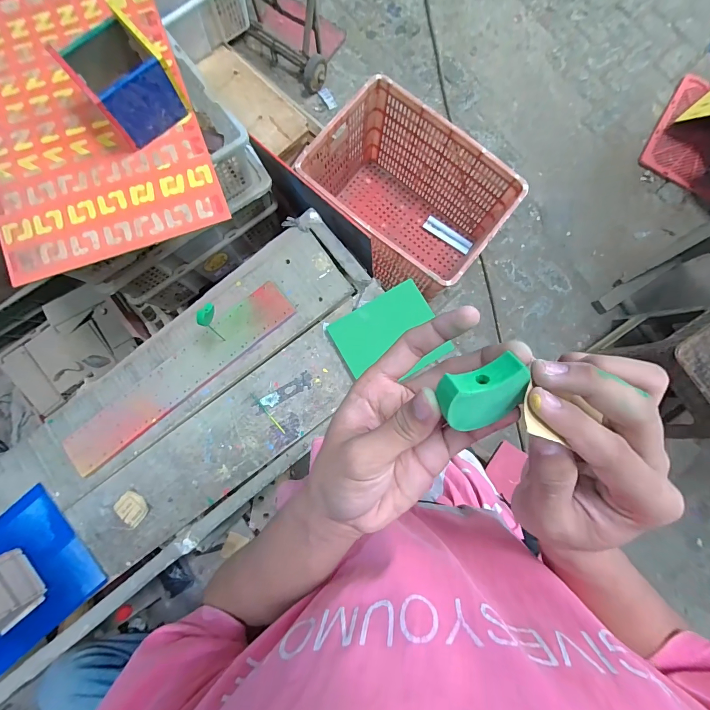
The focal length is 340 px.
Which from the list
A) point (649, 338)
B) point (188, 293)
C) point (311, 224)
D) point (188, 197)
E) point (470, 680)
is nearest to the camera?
point (470, 680)

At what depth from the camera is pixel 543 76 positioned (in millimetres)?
1548

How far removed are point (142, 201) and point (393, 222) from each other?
1001 mm

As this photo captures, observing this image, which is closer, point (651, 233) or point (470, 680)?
point (470, 680)

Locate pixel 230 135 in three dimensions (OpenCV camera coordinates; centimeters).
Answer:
(-27.6, -48.8, 76.4)

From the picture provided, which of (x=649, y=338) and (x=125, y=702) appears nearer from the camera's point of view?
(x=125, y=702)

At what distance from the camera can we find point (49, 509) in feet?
2.375

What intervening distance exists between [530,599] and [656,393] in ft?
0.516

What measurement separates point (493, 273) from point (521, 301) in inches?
6.40

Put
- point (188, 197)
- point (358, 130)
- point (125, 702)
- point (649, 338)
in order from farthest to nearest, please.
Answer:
point (649, 338) > point (358, 130) > point (188, 197) > point (125, 702)

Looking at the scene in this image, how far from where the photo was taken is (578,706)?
15.4cm

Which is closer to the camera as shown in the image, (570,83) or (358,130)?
(358,130)

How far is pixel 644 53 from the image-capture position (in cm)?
157.4

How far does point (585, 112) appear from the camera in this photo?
4.971 feet

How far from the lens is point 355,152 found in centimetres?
132.6

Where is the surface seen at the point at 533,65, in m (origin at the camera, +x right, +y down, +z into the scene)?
(0.809, -1.312, 1.559)

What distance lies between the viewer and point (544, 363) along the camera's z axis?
0.508ft

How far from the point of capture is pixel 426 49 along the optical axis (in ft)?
5.051

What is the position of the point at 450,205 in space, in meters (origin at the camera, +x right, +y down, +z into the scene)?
(0.383, -0.599, 1.381)

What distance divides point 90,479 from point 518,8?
244.4 centimetres

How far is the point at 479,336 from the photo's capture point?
137.2 centimetres

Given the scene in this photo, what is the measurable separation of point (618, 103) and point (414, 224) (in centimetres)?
107.5

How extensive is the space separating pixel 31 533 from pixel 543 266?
1.786 metres
